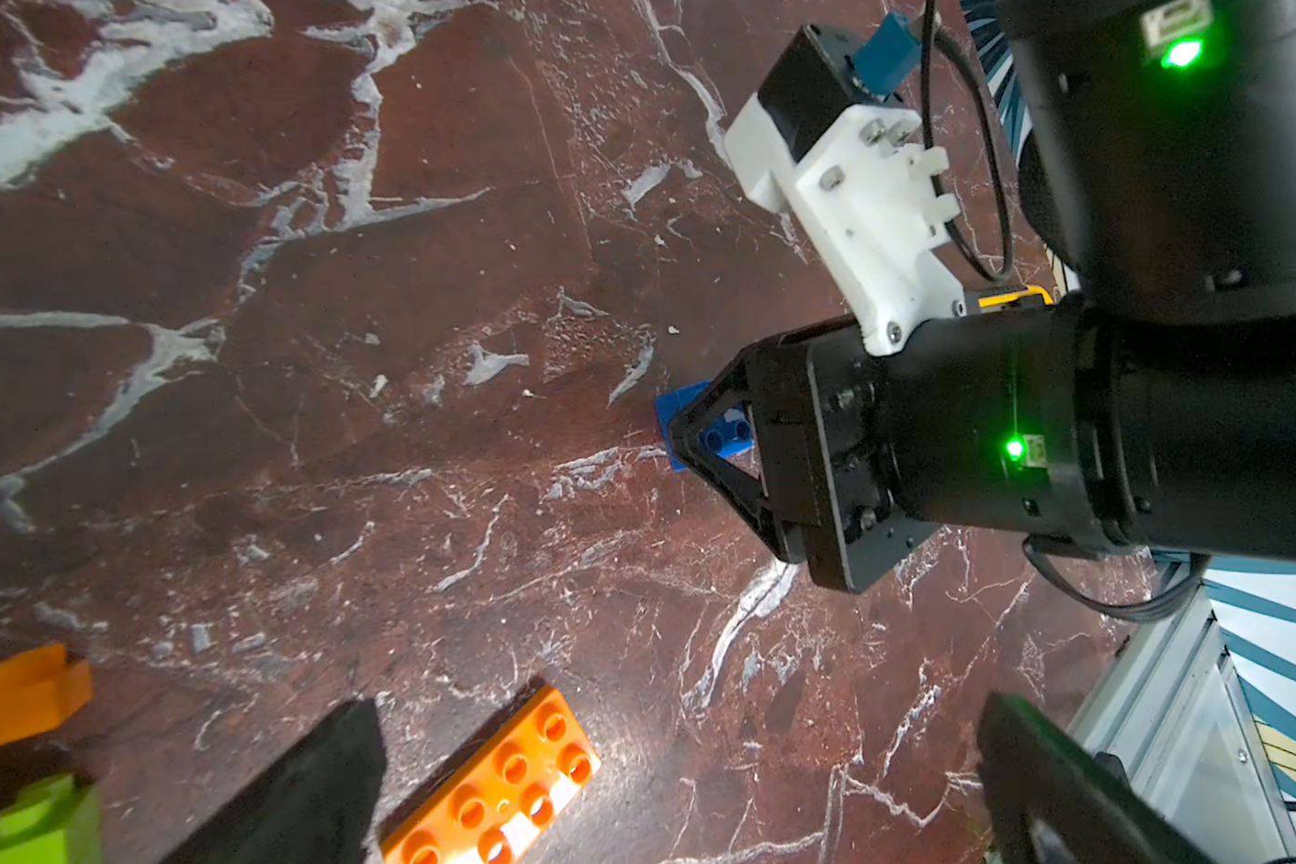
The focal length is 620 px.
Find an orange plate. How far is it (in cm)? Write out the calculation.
Pixel: (463, 840)
Opposite edges: (458, 771), (529, 846)
Size in pixels = √((529 - 458)² + (846 - 771)²) = 103 px
Real size ≈ 3.3 cm
Depth = focal length × real size / size in pixels = 620 × 3.3 / 103 = 19.9 cm
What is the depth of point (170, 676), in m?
0.168
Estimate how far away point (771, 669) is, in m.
0.275
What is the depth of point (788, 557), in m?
0.190
